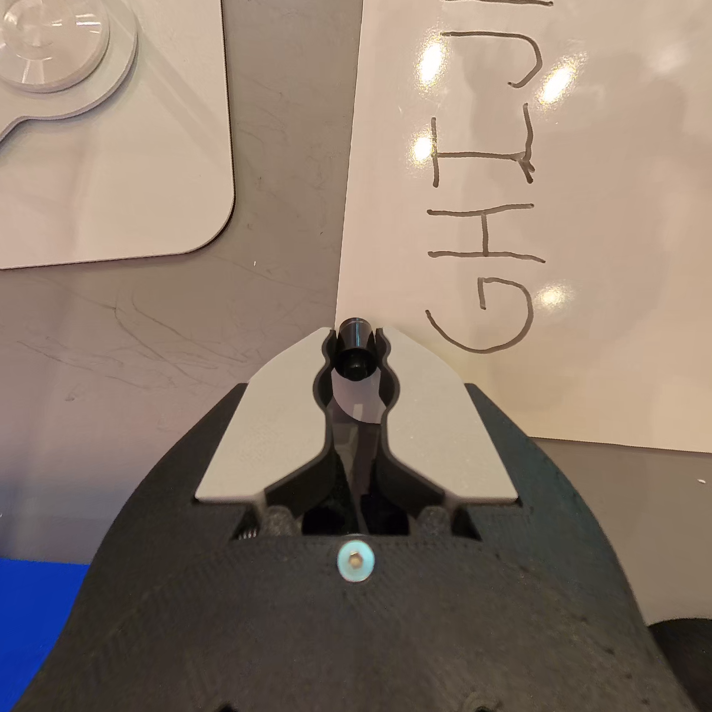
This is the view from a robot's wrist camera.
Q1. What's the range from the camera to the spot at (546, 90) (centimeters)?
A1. Roughly 15.5 centimeters.

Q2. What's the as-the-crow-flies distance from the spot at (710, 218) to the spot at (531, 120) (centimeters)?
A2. Close to 10.2 centimeters.

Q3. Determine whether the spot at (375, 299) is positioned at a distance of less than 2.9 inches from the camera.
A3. No

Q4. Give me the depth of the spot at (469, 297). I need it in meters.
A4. 0.148 meters from the camera.

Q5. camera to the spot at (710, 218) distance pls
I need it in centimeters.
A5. It's 15.0 centimeters away.

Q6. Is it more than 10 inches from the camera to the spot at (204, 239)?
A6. No

